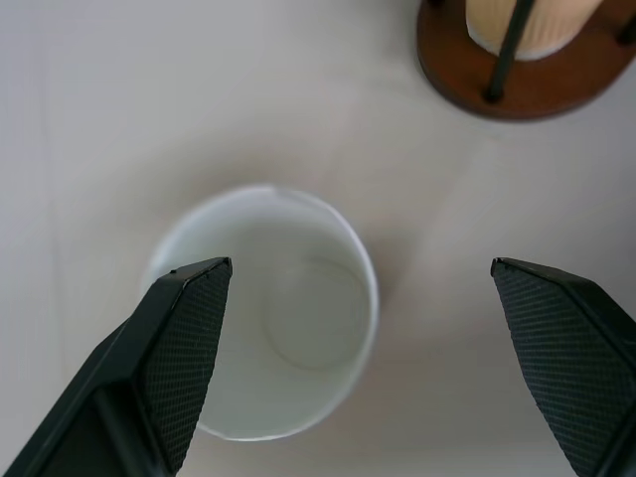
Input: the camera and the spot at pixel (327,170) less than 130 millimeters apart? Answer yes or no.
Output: no
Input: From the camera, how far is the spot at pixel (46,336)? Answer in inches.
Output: Close to 8.9 inches.
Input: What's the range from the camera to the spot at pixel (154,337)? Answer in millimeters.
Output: 62 millimeters, roughly.
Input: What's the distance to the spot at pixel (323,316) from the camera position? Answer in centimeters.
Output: It's 18.1 centimeters away.
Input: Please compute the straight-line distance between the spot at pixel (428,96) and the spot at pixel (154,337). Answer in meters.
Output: Best guess: 0.187 meters.
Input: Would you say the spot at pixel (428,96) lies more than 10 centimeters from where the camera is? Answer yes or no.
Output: yes
